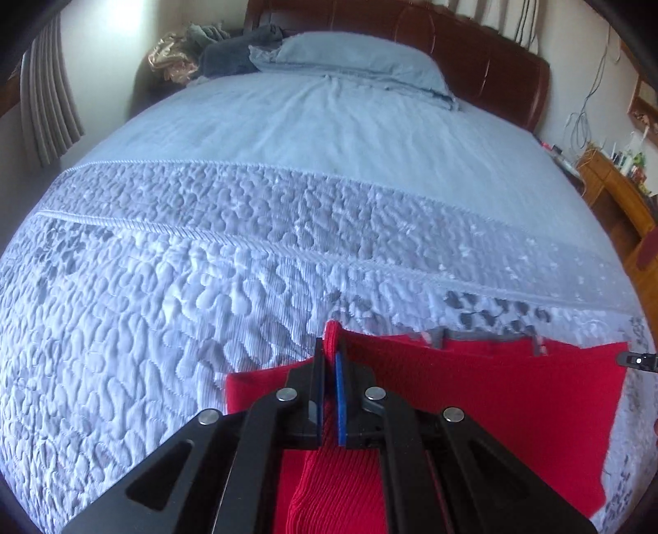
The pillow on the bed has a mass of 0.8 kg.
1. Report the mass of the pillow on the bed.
0.8 kg
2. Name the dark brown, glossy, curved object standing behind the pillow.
A headboard
3. Checking: how far is the pale blue quilted coverlet seen at (205, 246) from the surface at (246, 321)?
10.1 cm
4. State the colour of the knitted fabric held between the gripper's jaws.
The knitted fabric is red.
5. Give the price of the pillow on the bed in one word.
Unknown
6. Find the distance between the pale blue quilted coverlet seen at (205, 246) and the camera.
24.8 cm
